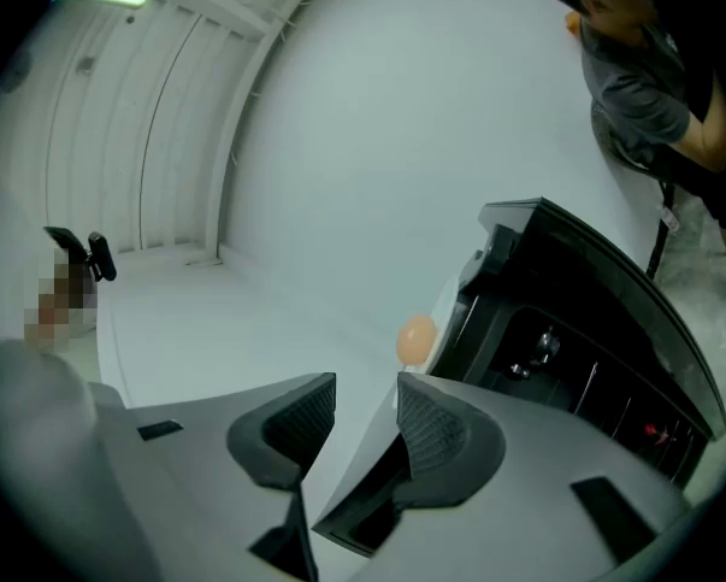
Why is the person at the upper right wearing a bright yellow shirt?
The person's shirt is in fact dark grey, not bright yellow.
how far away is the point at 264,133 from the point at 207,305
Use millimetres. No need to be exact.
Looks like 1197 millimetres.
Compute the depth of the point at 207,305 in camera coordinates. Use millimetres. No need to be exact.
Roughly 902 millimetres.
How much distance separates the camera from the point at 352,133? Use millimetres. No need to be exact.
Around 692 millimetres.
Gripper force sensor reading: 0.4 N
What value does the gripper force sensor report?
The gripper force sensor reports 0.4 N.
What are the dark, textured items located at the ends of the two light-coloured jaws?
They are the gripper's fingertip pads.
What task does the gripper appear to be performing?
Possibly picking up an egg-shaped object.
